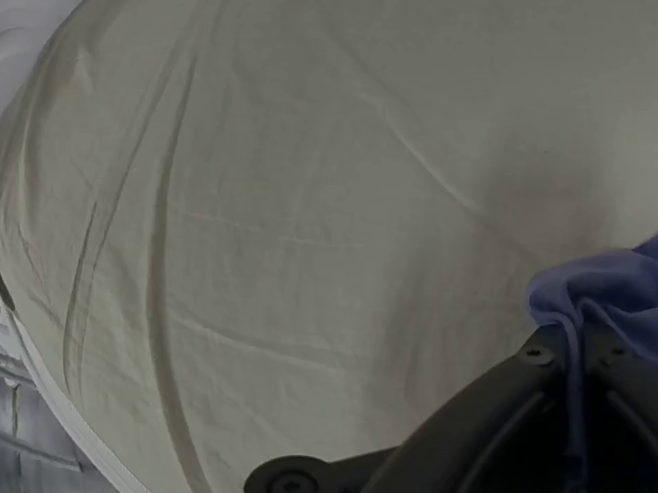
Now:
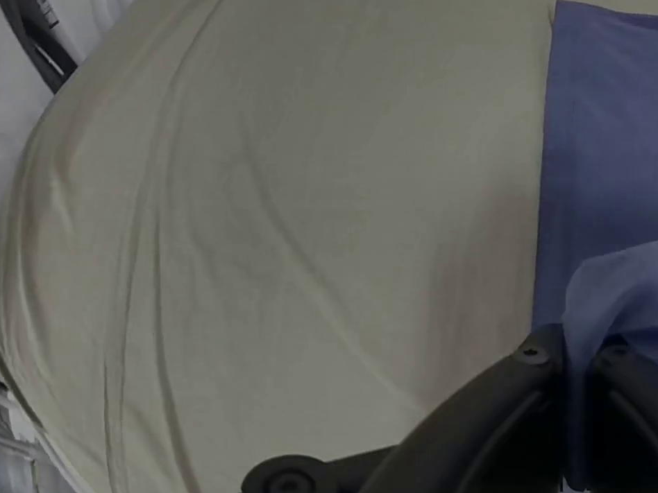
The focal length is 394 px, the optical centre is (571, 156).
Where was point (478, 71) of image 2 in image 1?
out of view
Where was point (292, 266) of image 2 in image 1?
[347, 87]
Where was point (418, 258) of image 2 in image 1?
[500, 79]
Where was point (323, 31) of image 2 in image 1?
out of view
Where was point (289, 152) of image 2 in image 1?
out of view
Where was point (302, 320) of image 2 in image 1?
[349, 138]
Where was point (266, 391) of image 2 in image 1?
[284, 219]
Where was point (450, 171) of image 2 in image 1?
[537, 12]
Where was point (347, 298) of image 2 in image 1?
[410, 114]
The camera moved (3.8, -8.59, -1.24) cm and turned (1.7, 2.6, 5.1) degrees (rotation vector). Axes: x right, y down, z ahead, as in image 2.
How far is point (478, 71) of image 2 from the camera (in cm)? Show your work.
In image 1: out of view, so can't triangulate
Depth by eye ≈ 29.0 cm
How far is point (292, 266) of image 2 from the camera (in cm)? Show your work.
In image 1: (347, 87)
Lens distortion: too large to triangulate
Depth by eye ≈ 19.2 cm
